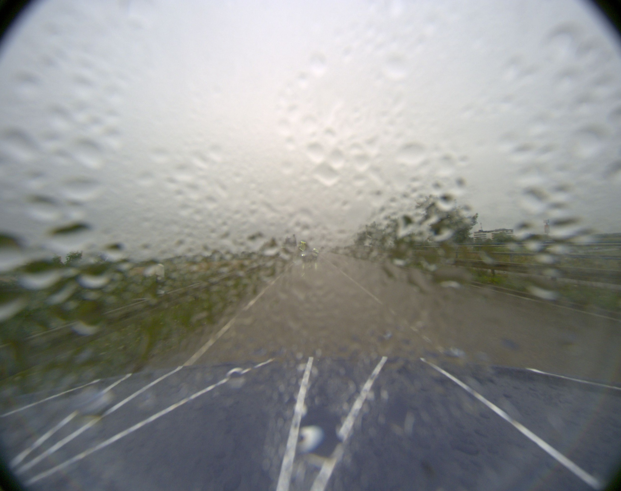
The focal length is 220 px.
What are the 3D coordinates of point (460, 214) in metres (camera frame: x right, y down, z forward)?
(13.78, -3.12, 20.20)

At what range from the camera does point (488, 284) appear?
7352mm

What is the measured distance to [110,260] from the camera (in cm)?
903

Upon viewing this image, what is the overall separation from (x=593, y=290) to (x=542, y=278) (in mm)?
906

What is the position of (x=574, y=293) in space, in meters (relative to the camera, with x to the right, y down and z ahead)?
(6.88, 1.18, 5.72)

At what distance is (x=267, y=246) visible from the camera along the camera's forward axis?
140 ft

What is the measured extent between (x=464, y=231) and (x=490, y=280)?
1503 cm

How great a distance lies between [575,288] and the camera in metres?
5.04

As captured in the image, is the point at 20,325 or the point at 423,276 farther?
the point at 423,276

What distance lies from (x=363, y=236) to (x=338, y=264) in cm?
4867

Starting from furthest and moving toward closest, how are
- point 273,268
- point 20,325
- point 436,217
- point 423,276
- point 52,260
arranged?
1. point 436,217
2. point 273,268
3. point 423,276
4. point 52,260
5. point 20,325

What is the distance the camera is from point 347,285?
901 cm

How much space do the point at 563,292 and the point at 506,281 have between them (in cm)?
275

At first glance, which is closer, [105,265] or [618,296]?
[618,296]

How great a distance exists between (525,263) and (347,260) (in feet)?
49.9

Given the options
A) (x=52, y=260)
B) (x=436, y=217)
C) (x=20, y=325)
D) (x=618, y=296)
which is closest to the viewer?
(x=618, y=296)

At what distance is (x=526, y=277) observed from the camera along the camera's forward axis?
647cm

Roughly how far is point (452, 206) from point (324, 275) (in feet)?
51.3

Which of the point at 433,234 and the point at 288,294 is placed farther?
the point at 433,234

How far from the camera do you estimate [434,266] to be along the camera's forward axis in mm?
12072

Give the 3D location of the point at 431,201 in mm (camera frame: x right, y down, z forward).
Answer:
(11233, -4353, 20497)

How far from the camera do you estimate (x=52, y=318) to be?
18.7 ft

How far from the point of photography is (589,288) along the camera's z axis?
5.27 metres
